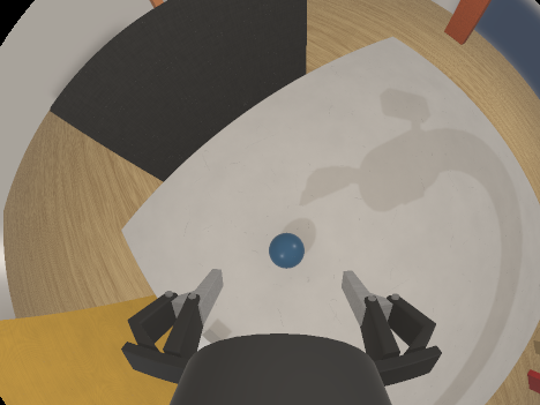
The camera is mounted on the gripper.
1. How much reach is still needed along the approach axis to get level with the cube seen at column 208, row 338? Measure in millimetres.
Approx. 51 millimetres.
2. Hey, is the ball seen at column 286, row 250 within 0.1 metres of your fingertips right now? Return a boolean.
true
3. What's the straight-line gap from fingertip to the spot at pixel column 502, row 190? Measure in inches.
roughly 17 inches
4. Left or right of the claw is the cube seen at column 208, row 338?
Going by the photo, left.
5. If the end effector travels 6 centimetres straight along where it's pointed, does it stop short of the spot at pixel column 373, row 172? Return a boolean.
true
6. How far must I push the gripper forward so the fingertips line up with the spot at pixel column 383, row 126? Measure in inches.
About 7 inches.
